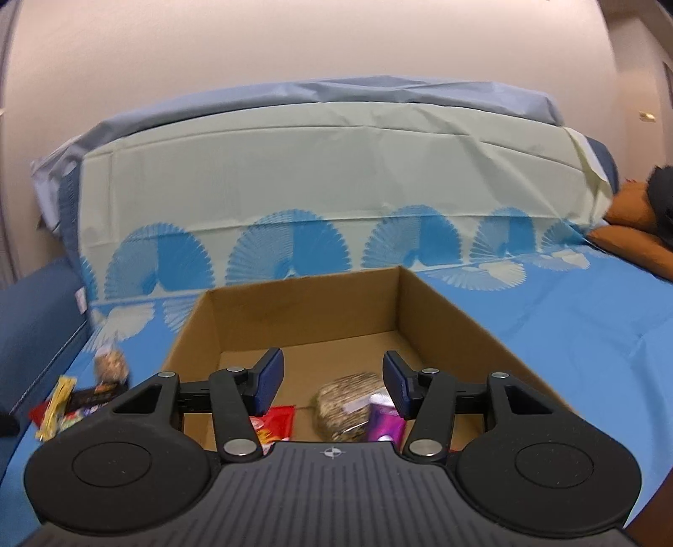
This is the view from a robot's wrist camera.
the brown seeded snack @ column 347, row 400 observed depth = 295 mm
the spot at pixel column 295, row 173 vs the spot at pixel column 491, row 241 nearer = the spot at pixel column 295, row 173
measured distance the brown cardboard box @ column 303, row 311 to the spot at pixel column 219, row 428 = 368 mm
